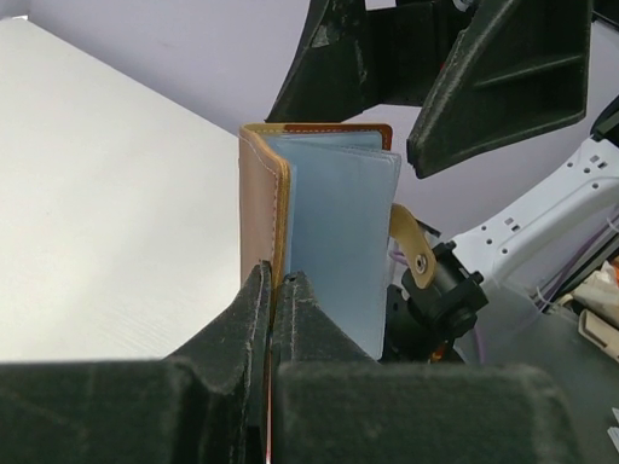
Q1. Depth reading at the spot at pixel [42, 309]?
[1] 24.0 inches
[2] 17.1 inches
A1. 2

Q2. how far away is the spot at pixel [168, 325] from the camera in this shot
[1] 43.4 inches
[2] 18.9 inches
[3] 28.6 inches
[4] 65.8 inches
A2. 2

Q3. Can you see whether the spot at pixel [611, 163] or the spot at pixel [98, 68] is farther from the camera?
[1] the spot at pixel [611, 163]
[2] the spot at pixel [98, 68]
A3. 2

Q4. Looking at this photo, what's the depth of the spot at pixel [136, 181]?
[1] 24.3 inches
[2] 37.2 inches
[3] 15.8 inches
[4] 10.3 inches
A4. 1

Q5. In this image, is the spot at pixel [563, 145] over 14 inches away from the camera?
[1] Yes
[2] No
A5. 1

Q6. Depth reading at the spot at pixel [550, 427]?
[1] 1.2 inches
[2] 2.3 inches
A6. 1

